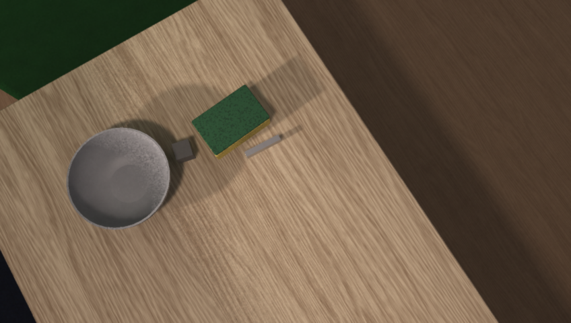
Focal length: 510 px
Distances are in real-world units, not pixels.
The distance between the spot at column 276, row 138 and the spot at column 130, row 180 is 0.246 m.
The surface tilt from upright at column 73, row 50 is 0°.
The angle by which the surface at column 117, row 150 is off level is 45°.
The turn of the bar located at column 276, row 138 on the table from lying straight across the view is 28°.
